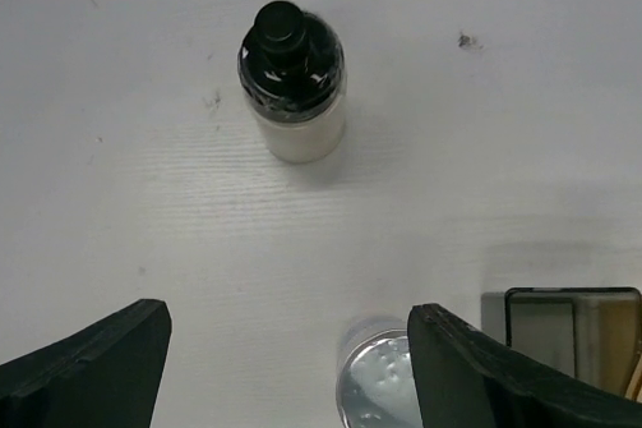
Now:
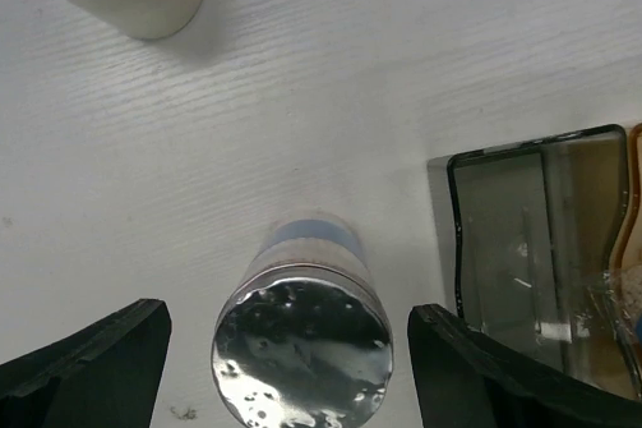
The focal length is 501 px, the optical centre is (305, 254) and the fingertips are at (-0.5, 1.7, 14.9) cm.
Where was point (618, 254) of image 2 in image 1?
[632, 396]
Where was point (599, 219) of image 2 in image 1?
[617, 365]
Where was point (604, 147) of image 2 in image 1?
[626, 305]
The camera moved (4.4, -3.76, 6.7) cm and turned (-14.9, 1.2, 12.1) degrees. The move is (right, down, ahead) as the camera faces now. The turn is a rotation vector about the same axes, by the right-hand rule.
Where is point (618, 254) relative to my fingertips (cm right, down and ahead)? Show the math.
Same point in image 1: (632, 396)
Lens distortion: small
Corrected for the turn = (632, 396) rotated by (14.9, -1.2, -12.1) degrees = (619, 195)
Shift in y = 195 − 254 = -59 px
Pixels from centre = 195 − 254 = -59 px
Depth = (focal length × move down − pixels from centre × move ahead) ÷ shift = (501 × (-3.76) − (-59) × 6.7) ÷ (-59) = (-1883.76 − (-395.3)) ÷ (-59) = -1488.46 ÷ (-59) = 25.2 cm
Right of the camera ≈ 16.0 cm
Down from the camera ≈ 0.0 cm
From the fingertips = (right, down, depth) − fingertips = (16.0, 0.0, 25.2) − (-0.5, 1.7, 14.9) = (16.5, -1.7, 10.3) cm
Would the fingertips close on that exact spot? no
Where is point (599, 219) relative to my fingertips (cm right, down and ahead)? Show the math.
Same point in image 1: (617, 365)
Lens distortion: small
Corrected for the turn = (617, 365) rotated by (14.9, -1.2, -12.1) degrees = (603, 168)
Shift in y = 168 − 219 = -51 px
Pixels from centre = 168 − 254 = -86 px
Depth = (focal length × move down − pixels from centre × move ahead) ÷ shift = (501 × (-3.76) − (-86) × 6.7) ÷ (-51) = (-1883.76 − (-576.2)) ÷ (-51) = -1307.56 ÷ (-51) = 25.6 cm
Right of the camera ≈ 15.3 cm
Down from the camera ≈ -1.8 cm
From the fingertips = (right, down, depth) − fingertips = (15.3, -1.8, 25.6) − (-0.5, 1.7, 14.9) = (15.8, -3.5, 10.7) cm
Would the fingertips close on that exact spot? no
